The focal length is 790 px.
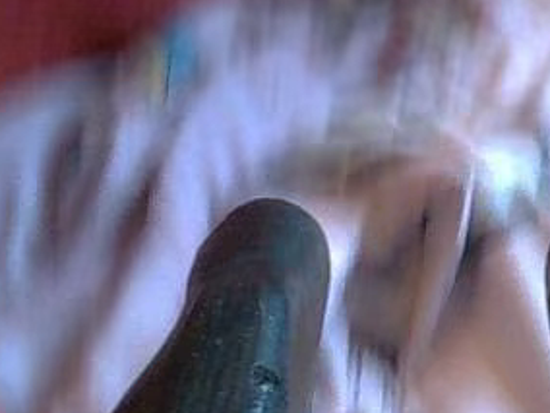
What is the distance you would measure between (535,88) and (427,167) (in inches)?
8.79

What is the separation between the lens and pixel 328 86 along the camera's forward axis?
0.518 m

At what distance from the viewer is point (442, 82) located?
1.716 ft

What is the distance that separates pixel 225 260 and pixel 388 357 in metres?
0.265

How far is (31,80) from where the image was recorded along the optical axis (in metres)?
0.411

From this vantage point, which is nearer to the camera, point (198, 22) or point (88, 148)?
point (88, 148)

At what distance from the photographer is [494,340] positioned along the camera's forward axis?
33.9 cm

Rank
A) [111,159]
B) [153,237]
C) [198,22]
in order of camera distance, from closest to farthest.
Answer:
[153,237]
[111,159]
[198,22]

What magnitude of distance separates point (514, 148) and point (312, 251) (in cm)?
31.3

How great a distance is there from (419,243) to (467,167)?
39mm

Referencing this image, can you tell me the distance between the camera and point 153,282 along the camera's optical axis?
0.313m

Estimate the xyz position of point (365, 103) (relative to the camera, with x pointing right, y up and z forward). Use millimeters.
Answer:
(60, 68, 518)

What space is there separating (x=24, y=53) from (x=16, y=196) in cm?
7.2

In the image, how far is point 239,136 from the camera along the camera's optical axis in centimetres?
39.8

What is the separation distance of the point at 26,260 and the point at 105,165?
0.056m

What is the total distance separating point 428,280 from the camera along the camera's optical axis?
0.338 metres

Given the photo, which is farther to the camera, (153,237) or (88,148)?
(88,148)

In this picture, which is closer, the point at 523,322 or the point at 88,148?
the point at 523,322

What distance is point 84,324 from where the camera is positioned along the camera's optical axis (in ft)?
0.998

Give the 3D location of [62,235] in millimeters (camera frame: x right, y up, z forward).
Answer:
(-93, -13, 359)

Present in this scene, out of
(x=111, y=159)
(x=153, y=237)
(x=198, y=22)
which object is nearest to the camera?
(x=153, y=237)

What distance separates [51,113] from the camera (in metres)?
0.413

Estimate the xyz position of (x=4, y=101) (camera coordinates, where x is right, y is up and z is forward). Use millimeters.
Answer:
(-132, 51, 404)
